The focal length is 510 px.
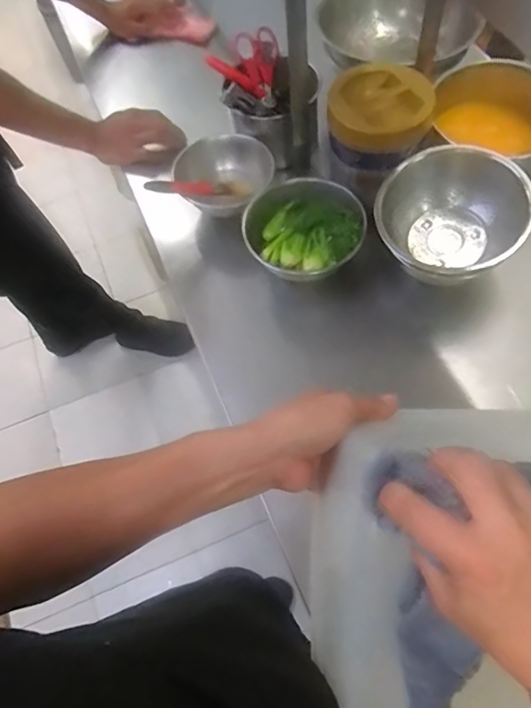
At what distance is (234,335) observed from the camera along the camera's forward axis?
0.833 metres

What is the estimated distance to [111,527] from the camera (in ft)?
1.173

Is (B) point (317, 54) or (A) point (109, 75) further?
(A) point (109, 75)

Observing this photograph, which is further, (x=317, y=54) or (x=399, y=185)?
(x=317, y=54)

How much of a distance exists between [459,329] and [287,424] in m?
0.451

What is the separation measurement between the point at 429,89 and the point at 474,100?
0.144m

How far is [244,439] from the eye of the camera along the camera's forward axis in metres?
0.389

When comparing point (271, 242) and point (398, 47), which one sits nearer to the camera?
point (271, 242)

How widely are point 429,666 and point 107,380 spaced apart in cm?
163.6

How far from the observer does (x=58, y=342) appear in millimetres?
1769

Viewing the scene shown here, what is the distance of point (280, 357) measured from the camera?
82.9cm

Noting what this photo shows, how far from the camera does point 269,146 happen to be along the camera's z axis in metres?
0.863

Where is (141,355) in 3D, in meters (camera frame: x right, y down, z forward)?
(-0.428, 0.009, 1.813)

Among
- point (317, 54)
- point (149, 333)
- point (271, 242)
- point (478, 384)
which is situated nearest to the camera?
point (478, 384)

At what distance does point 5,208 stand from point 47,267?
244 millimetres

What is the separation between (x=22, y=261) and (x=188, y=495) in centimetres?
122.5

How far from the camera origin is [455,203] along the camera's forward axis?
2.380ft

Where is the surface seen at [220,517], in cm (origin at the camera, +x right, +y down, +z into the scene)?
(-12.7, 47.4, 145.1)

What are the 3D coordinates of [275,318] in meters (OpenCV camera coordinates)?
(0.017, -0.055, 0.824)

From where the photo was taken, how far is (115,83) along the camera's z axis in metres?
1.104

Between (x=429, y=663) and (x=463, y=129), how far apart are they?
776mm

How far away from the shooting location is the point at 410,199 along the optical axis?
0.741m

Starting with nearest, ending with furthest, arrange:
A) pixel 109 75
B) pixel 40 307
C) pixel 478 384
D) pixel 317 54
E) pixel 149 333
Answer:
pixel 478 384
pixel 317 54
pixel 109 75
pixel 40 307
pixel 149 333
